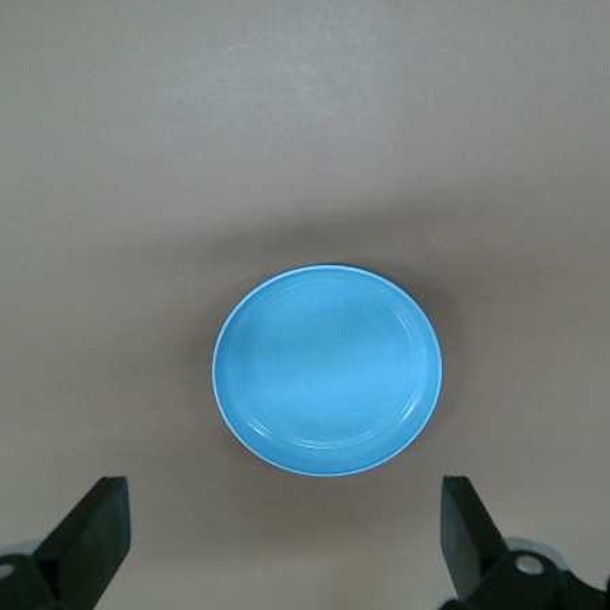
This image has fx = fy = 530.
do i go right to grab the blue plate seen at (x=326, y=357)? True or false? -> True.
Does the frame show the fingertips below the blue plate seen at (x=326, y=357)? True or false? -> True.
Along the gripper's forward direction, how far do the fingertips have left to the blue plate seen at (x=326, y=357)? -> 306 mm.
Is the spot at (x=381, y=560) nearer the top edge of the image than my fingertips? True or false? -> False.
